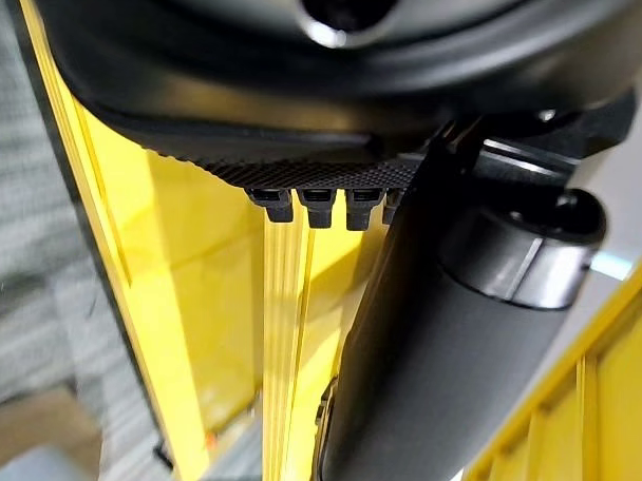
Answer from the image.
What's the camera depth reading for the spot at pixel (81, 315) (centimeters)?

Roughly 85.4 centimetres.

does the spot at pixel (448, 356) sit further than 10 centimetres away from the lens

Nope

What's the depth of the spot at pixel (137, 193) in this frame (centimeters)?

Looks like 61.3 centimetres.

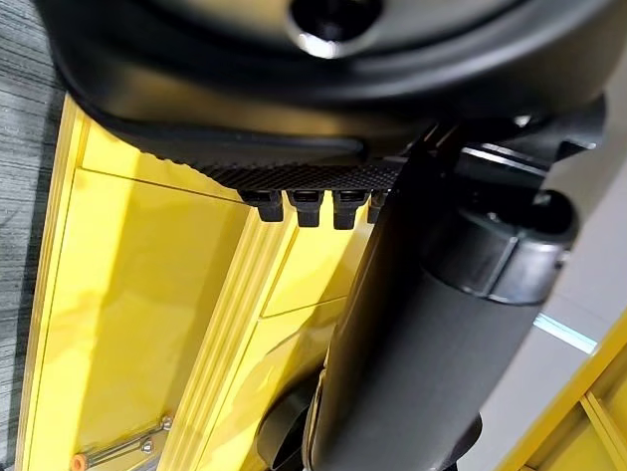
What's the camera depth reading for the spot at pixel (115, 186) (centimeters)?

Roughly 52.8 centimetres.

does the spot at pixel (512, 253) sit further than 10 centimetres away from the lens

Nope

What's the depth of the spot at pixel (45, 397) in this frame (centimeters)?

Looks like 58.6 centimetres.

